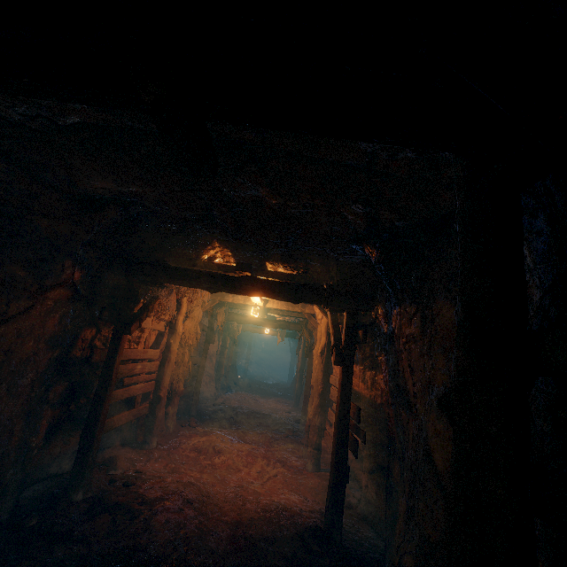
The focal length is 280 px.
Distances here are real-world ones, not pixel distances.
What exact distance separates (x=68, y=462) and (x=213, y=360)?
9006 mm

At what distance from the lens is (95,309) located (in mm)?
5086

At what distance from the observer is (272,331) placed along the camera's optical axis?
17.8 m

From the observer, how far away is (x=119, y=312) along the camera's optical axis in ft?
17.1

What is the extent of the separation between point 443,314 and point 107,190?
4323 mm

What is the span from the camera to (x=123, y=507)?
4.44 meters

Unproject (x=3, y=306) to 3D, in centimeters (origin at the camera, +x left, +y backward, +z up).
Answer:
(327, -331, -27)

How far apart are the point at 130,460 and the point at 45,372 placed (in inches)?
133

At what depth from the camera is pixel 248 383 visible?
22.2 m

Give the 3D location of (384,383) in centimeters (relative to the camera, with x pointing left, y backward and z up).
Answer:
(-176, -496, -174)

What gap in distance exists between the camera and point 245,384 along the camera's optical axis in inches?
812

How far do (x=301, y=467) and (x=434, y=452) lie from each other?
5669 millimetres

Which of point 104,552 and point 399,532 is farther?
point 104,552

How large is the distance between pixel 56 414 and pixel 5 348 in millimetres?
2162

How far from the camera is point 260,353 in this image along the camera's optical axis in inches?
1225

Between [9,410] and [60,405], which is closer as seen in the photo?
[9,410]

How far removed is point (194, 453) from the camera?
7234mm

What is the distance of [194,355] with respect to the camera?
10484 millimetres

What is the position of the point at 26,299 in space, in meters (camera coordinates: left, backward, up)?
(3.23, -3.56, -0.21)

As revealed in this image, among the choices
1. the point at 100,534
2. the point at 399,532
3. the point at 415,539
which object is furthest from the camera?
the point at 100,534

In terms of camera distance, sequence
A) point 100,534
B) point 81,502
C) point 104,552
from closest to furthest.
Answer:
point 104,552, point 100,534, point 81,502

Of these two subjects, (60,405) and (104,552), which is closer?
(104,552)

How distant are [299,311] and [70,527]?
687 centimetres
